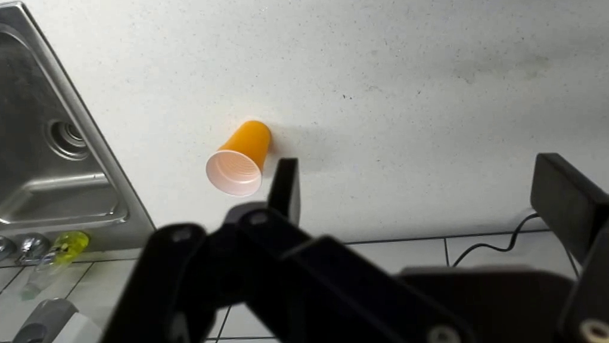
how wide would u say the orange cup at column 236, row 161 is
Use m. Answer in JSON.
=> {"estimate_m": 0.078}
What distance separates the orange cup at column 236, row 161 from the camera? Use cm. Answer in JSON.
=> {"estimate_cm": 71.7}
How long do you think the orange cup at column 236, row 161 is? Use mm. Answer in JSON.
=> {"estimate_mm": 120}
